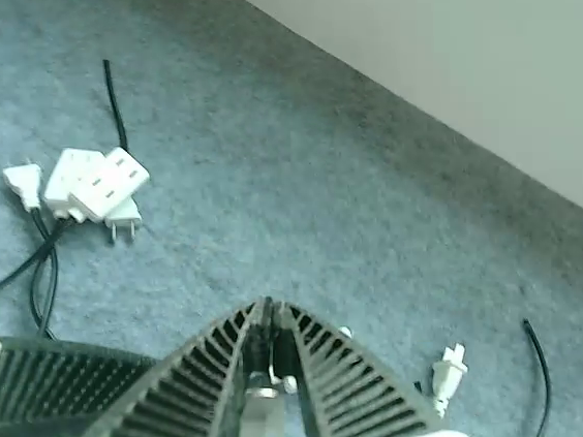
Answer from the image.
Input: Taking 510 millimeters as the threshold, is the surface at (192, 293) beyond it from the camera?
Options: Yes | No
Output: No
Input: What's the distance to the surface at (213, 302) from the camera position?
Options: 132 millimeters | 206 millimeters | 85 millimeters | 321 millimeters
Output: 321 millimeters
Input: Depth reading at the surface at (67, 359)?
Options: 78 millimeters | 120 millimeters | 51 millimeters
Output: 120 millimeters
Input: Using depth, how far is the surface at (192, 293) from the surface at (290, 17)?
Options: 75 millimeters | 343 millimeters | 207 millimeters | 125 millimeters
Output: 343 millimeters
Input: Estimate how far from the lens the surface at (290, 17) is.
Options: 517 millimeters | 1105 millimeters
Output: 517 millimeters
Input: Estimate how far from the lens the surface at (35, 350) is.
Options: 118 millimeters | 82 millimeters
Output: 118 millimeters
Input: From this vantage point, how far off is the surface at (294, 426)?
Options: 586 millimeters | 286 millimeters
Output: 286 millimeters
